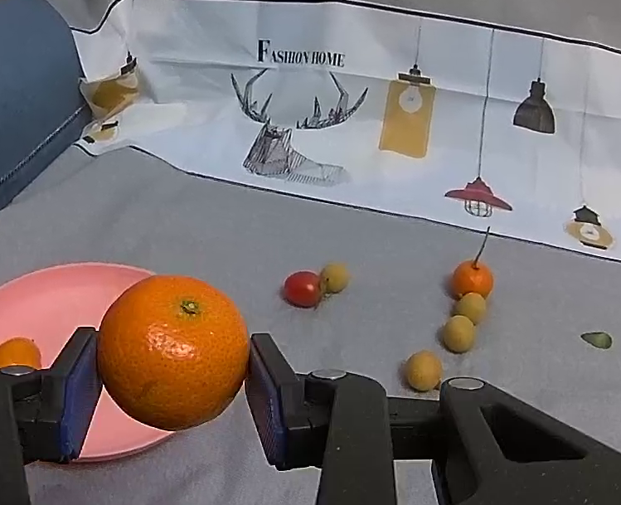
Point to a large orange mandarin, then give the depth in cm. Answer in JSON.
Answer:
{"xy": [172, 350], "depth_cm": 12.1}

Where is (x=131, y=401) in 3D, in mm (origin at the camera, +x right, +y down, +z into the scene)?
(-36, 31, 121)

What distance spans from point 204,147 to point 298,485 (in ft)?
1.516

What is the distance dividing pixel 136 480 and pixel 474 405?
32.0 centimetres

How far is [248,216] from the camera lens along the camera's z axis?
627 mm

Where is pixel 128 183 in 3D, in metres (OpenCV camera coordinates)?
(-0.193, -0.073, 0.639)

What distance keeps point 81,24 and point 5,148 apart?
9.16 inches

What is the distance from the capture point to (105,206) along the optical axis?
598 millimetres

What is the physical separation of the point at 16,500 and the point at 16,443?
0.51 inches

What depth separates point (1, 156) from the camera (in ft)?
1.848

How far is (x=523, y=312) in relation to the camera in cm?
54.3

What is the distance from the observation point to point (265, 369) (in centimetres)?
11.9

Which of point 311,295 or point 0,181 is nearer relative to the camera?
point 311,295

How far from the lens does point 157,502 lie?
34.9 cm

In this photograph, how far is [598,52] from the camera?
720mm

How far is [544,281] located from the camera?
58.3cm

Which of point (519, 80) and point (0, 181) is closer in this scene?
point (0, 181)

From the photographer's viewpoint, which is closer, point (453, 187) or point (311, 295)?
point (311, 295)
